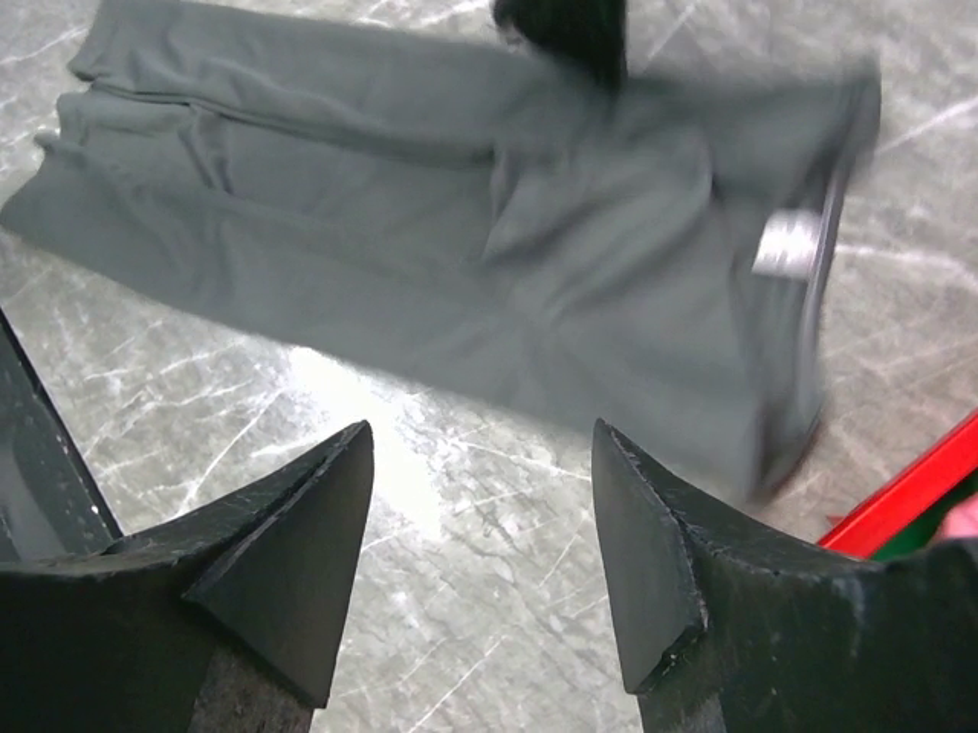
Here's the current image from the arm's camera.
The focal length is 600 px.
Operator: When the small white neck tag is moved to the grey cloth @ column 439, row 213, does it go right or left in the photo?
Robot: left
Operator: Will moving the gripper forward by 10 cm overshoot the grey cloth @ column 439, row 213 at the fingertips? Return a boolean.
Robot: false
